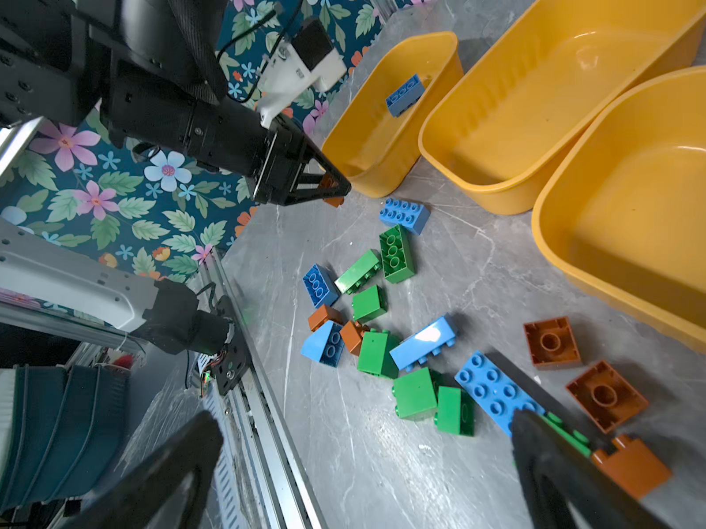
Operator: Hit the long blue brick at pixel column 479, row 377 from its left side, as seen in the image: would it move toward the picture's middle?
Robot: no
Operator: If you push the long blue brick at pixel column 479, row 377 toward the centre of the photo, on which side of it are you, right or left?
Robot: right
